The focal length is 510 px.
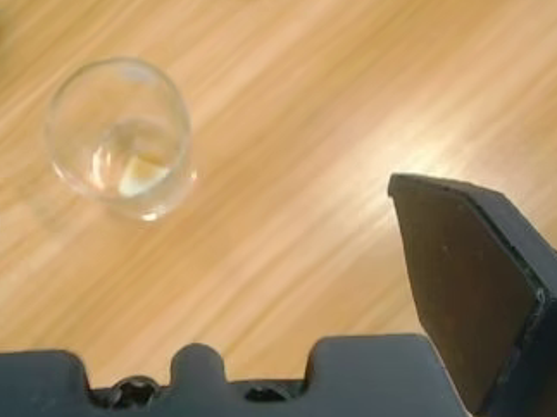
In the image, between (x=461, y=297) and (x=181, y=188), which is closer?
(x=461, y=297)

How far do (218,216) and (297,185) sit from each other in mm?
53

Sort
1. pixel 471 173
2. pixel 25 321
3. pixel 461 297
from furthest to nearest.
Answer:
pixel 471 173 → pixel 25 321 → pixel 461 297

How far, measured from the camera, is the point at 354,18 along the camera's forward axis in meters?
0.345

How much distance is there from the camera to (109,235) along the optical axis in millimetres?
313

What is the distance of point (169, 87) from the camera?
0.322 meters

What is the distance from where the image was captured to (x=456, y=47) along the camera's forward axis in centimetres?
34.7

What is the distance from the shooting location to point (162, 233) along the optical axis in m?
0.316

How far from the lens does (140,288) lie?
0.309m

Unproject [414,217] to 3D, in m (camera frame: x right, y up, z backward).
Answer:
(0.030, -0.002, -0.118)

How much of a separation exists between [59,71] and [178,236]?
0.136 meters

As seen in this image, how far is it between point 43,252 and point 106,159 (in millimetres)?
72

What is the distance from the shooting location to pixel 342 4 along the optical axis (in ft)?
1.136

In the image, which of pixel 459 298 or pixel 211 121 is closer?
pixel 459 298

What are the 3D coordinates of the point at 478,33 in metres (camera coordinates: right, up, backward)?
(0.124, 0.109, -0.349)

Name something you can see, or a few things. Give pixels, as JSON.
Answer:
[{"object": "glass", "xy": [121, 135]}]

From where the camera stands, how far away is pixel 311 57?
1.113 ft

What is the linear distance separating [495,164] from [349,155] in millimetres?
88
